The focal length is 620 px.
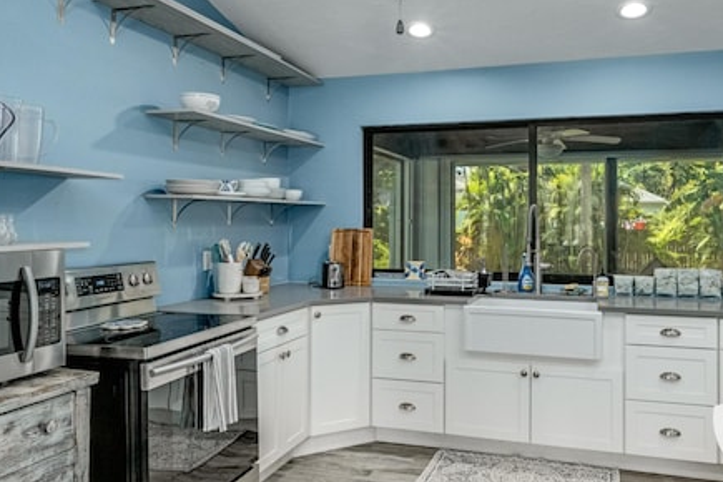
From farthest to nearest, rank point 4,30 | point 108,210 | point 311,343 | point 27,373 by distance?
1. point 311,343
2. point 108,210
3. point 4,30
4. point 27,373

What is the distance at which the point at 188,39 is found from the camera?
10.8ft

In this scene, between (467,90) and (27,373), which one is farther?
(467,90)

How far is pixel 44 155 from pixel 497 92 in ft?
8.81

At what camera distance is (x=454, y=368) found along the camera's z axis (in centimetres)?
352

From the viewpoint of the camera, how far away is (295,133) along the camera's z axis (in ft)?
12.8

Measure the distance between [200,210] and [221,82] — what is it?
30.8 inches

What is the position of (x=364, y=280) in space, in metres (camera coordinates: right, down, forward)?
(0.03, 0.26, 4.22)

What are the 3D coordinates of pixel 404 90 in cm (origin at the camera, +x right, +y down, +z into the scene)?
(30, -104, 423)

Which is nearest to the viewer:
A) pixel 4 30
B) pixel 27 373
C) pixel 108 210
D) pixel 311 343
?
pixel 27 373

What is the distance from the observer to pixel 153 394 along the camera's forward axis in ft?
7.32

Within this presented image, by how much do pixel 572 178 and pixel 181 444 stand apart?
2.84 m

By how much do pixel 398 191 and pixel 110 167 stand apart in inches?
83.3

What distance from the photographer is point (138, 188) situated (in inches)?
120

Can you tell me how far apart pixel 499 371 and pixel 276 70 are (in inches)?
89.7

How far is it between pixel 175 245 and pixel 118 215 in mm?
432

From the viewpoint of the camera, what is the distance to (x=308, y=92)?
175 inches

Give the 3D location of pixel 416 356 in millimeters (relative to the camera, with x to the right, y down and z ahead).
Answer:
(321, 663, 3606)

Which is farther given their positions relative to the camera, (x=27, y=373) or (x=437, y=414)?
(x=437, y=414)

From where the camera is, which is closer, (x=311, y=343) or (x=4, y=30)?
(x=4, y=30)

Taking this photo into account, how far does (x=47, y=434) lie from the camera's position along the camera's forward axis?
1.90 metres

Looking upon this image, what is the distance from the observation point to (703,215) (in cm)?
366

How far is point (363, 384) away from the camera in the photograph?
3.70m
